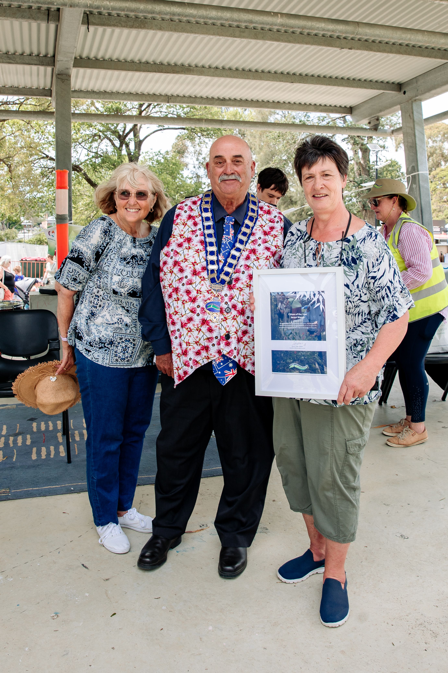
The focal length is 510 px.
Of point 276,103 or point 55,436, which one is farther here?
point 276,103

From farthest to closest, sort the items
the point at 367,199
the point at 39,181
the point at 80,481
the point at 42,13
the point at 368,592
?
the point at 39,181
the point at 42,13
the point at 367,199
the point at 80,481
the point at 368,592

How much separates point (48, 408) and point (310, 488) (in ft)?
5.75

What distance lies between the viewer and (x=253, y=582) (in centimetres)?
237

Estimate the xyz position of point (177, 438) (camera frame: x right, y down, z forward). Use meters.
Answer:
(-0.23, 0.50, 2.48)

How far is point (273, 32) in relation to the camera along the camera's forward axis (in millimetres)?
6312

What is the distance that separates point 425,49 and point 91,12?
4.53m

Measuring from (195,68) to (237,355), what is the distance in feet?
22.5

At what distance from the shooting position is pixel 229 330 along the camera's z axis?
228cm

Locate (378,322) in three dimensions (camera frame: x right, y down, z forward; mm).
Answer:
(602, -54, 1983)

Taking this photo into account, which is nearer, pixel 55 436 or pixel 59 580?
pixel 59 580

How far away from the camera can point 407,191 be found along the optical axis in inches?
250

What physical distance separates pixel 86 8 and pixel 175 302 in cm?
418

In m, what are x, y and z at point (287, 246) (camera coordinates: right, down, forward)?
(0.28, -0.39, 2.24)

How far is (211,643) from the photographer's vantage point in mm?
1969

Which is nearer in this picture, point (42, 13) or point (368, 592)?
point (368, 592)

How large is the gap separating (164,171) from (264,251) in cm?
2025

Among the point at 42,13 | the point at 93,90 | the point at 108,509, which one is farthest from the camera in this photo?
the point at 93,90

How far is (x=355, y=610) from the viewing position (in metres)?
2.15

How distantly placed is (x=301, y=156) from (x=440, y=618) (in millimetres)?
1970

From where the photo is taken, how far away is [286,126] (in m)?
9.91

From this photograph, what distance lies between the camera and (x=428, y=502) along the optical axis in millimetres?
3129

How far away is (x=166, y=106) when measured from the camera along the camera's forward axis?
21797mm
